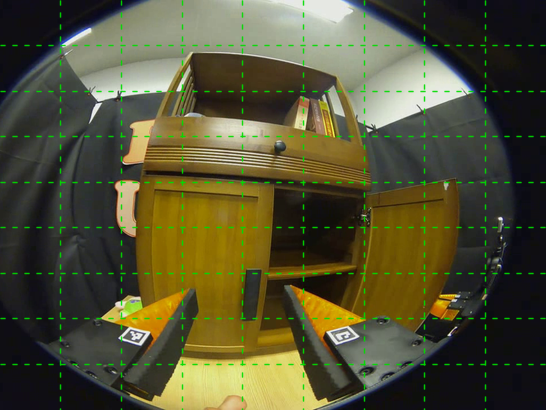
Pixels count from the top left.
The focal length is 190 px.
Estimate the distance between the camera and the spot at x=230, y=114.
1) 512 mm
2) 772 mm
2) 772 mm
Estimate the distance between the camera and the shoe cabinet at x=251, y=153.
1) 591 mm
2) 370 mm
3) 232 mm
2) 370 mm
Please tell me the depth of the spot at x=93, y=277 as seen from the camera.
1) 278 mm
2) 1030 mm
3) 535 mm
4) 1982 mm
3) 535 mm
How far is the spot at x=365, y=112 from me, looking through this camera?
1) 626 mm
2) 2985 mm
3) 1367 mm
3) 1367 mm
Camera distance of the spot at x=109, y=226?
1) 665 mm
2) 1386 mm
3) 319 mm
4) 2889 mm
1) 665 mm
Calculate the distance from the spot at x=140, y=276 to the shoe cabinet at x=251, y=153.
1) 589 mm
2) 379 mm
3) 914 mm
2) 379 mm
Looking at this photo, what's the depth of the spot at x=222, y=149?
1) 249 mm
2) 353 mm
2) 353 mm
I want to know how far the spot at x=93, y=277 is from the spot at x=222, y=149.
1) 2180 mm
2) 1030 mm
2) 1030 mm
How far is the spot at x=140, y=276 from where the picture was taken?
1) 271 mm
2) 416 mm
1) 271 mm
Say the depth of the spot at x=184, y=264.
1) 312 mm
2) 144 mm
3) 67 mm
1) 312 mm
